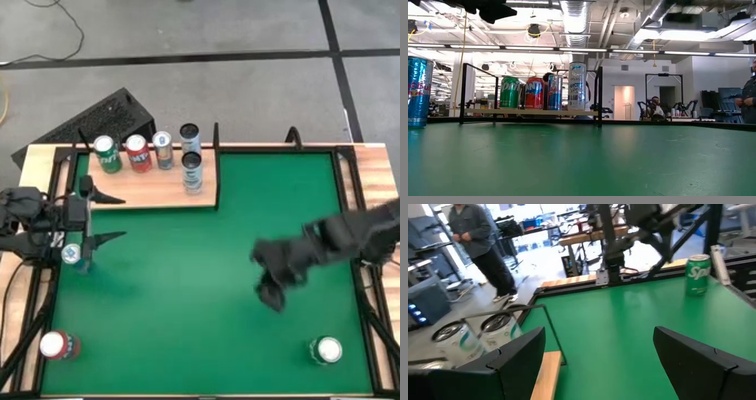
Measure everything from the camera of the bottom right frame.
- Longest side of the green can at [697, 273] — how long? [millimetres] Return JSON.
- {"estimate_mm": 131}
